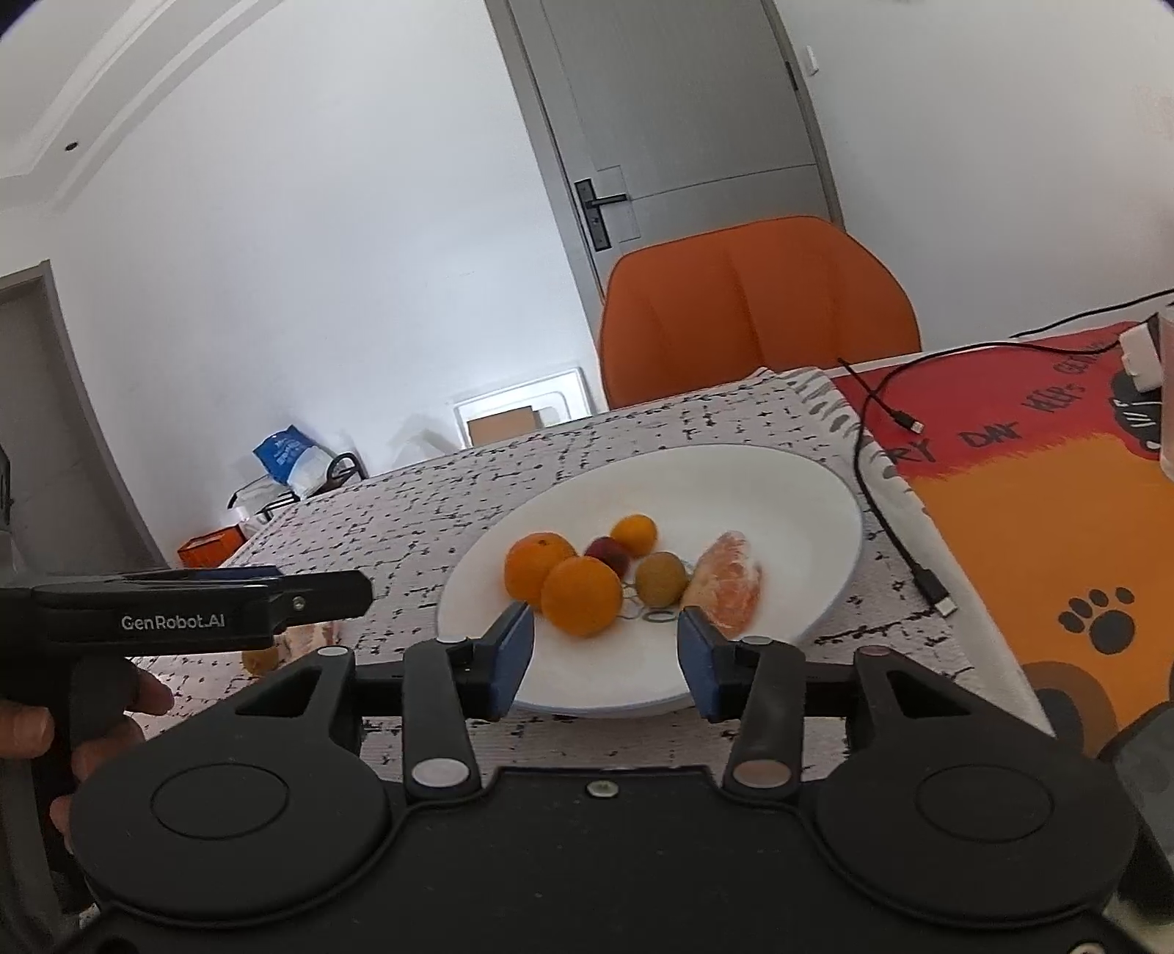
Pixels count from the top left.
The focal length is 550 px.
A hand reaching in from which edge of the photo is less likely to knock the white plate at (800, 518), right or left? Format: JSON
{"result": "left"}
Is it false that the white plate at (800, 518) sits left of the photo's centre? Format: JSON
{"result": "yes"}
